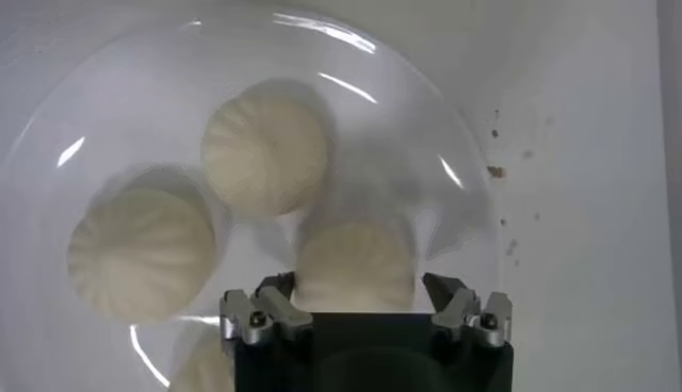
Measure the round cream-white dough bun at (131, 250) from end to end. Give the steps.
Actual size ≈ 7.5 cm
Edges: (78, 224), (201, 286)
Size in pixels = √((201 - 78)² + (286 - 224)²) = 138 px
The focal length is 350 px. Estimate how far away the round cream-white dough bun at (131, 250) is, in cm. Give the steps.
Depth = focal length · actual size / size in pixels = 350 · 7.5 / 138 = 19.0 cm
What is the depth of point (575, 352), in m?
0.261
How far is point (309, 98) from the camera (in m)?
0.243
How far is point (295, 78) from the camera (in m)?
0.241
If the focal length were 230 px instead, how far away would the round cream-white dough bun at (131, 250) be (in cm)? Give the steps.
Depth = focal length · actual size / size in pixels = 230 · 7.5 / 138 = 12.5 cm
